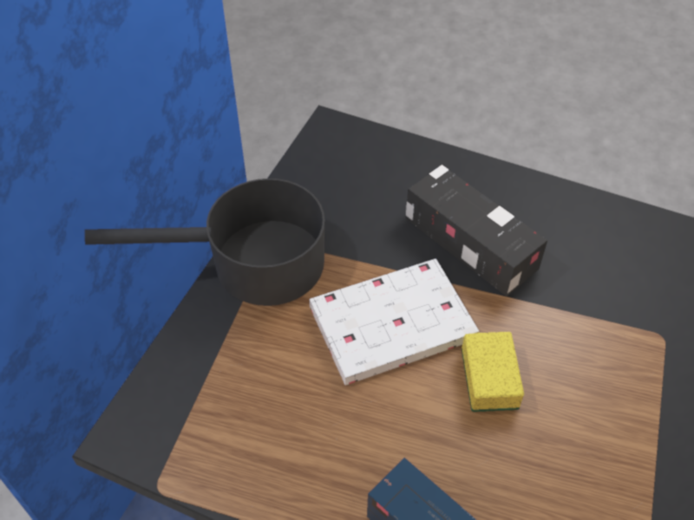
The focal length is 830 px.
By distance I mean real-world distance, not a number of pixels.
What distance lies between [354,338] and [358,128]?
0.453 m

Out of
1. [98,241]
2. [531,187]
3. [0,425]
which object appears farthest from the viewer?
[531,187]

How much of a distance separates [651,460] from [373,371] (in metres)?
0.377

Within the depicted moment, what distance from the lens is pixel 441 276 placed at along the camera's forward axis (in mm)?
1221

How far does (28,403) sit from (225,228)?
40.4cm

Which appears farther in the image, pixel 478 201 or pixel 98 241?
pixel 478 201

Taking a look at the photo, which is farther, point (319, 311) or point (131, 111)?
point (131, 111)

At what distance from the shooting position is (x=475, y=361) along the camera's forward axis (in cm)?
110.9

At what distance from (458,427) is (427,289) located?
0.698 ft

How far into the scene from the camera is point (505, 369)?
110.1 cm

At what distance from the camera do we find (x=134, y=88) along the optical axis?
1261mm

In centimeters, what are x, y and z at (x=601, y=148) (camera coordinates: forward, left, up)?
(241.4, -74.1, 32.4)

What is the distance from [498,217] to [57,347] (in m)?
0.708

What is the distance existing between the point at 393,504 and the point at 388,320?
0.295 meters

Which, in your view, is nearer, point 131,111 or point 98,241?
point 98,241

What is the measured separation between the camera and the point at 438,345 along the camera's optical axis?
1.148 meters

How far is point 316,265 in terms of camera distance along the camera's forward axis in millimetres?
1206

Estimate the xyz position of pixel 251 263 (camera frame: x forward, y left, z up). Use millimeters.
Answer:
(1260, 146, -5)

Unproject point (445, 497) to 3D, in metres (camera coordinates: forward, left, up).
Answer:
(0.959, -0.114, -0.274)

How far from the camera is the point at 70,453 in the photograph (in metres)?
1.443

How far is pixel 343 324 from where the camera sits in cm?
116.9

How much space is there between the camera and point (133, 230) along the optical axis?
115.6 centimetres

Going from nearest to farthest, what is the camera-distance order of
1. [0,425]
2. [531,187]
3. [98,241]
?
[98,241] → [0,425] → [531,187]
